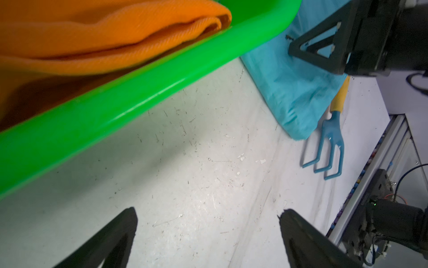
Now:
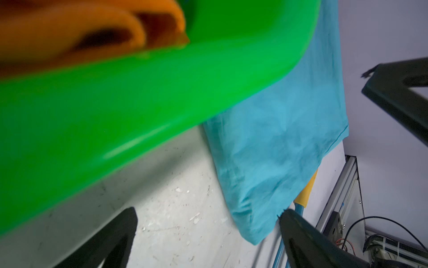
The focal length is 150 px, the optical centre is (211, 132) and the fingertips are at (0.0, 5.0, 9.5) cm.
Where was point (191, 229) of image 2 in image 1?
[239, 164]
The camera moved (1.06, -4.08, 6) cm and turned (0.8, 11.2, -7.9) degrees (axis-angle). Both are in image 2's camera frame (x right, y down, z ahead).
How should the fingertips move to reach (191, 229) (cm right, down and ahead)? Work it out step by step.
Same point in image 1: (239, 164)
Lens distortion: small
Corrected for the turn = (239, 164) rotated by (-0.8, -11.2, 7.9) degrees = (205, 167)
Parallax in y = 167 − 229 = -62 px
Pixels from centre = 167 − 132 = 35 px
Depth = (focal length × move down − pixels from centre × move ahead) / parallax = (150 × (-4.08) − 35 × 6) / (-62) = (-612 − 210) / (-62) = -822 / (-62) = 13.3 cm
Right of the camera ≈ -1.8 cm
Down from the camera ≈ 8.1 cm
From the fingertips = (right, down, depth) − fingertips = (-1.8, 8.1, 13.3) − (0.0, 5.0, 9.5) = (-1.8, 3.1, 3.8) cm
Between the fingers? no
